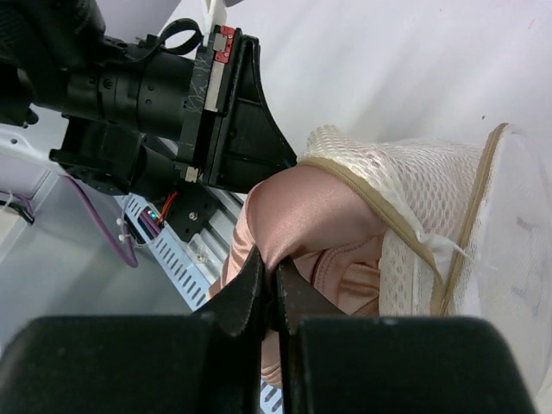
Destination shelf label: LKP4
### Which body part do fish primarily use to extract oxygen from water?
Gills

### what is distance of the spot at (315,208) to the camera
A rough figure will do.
131 mm

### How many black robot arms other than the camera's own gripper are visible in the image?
One

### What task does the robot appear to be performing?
Handling fabric and a mesh bag

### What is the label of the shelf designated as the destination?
LKP4

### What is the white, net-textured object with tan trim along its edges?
A mesh bag

